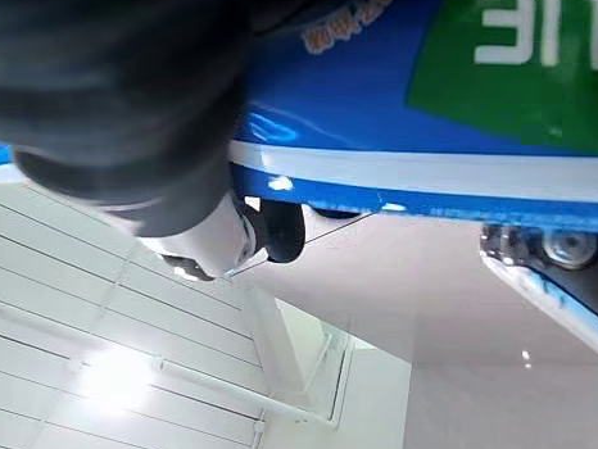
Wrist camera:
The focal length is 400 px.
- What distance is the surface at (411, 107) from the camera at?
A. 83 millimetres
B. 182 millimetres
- A
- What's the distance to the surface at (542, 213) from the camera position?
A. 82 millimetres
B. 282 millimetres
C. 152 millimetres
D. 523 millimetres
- A
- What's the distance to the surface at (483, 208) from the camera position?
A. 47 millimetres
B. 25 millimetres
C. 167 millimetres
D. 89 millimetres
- D
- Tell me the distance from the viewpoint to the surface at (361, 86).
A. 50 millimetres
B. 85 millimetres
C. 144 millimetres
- B
